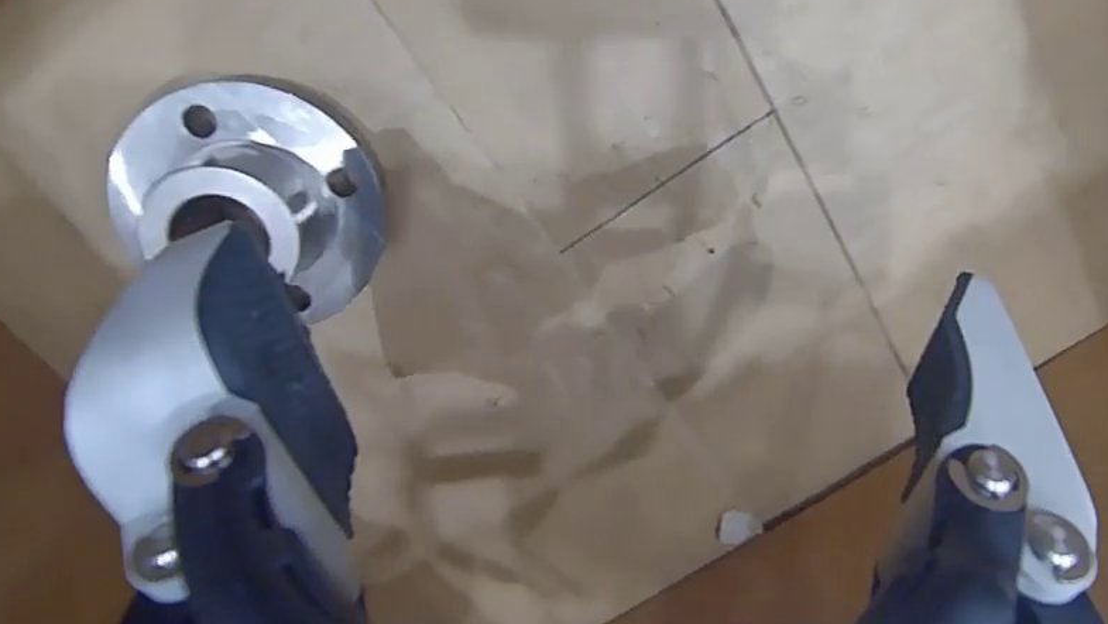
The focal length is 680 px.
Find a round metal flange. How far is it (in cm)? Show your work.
Position in the image: (244, 174)
Edge pixels: (116, 142), (385, 231)
Apparent span = sqrt((385 - 116)^2 + (231 - 142)^2) = 283 px
Physical span: about 5.6 cm
Distance = focal length * physical span / apparent span = 680 * 5.6 / 283 = 13.5 cm
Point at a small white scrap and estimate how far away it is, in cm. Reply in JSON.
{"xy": [737, 527], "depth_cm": 20.1}
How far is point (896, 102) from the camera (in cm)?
16.3
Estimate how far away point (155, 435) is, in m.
0.077
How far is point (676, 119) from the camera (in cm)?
15.8
